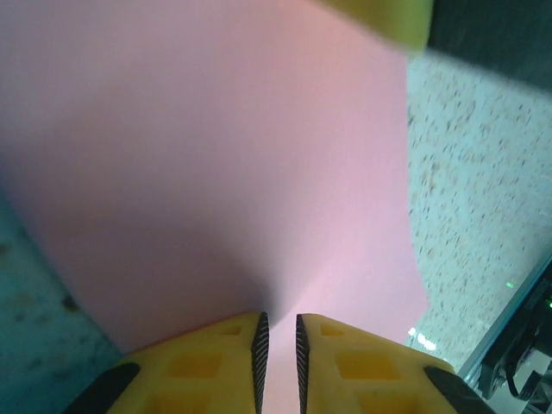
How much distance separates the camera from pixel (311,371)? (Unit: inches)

2.5 in

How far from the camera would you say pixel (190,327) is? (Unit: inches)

3.1 in

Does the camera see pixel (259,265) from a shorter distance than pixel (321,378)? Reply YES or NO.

NO

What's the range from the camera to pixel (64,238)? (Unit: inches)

2.2 in

